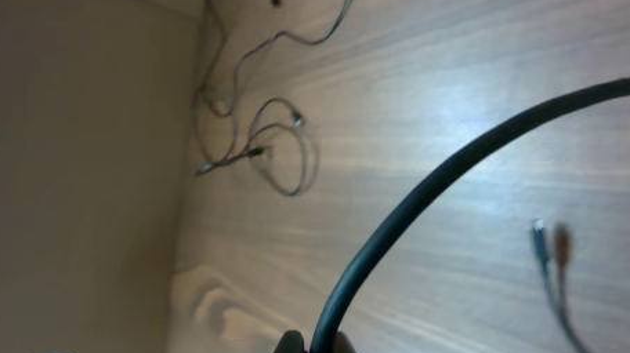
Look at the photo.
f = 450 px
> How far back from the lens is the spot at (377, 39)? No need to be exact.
approximately 491 millimeters
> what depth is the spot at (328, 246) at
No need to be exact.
approximately 517 millimeters
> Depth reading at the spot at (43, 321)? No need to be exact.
approximately 725 millimeters
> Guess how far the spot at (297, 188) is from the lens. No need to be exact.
approximately 573 millimeters
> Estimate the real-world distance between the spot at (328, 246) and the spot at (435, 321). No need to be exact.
approximately 160 millimeters
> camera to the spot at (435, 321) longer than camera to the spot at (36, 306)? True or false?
false
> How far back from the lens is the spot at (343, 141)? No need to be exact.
approximately 515 millimeters
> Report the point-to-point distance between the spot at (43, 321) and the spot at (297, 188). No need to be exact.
approximately 502 millimeters
